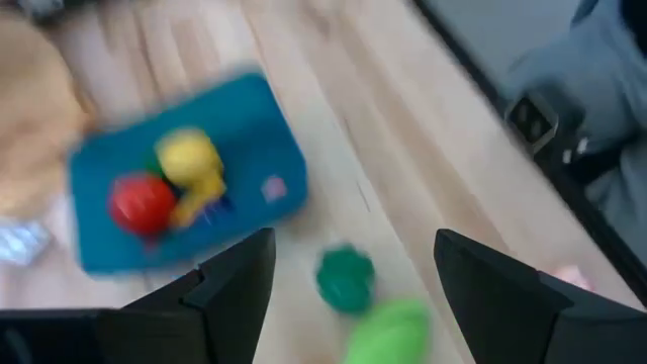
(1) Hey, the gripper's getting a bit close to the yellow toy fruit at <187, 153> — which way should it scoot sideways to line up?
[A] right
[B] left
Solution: B
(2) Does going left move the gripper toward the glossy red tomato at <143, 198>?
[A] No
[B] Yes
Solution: B
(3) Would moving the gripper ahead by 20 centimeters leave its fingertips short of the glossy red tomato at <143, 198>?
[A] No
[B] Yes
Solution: A
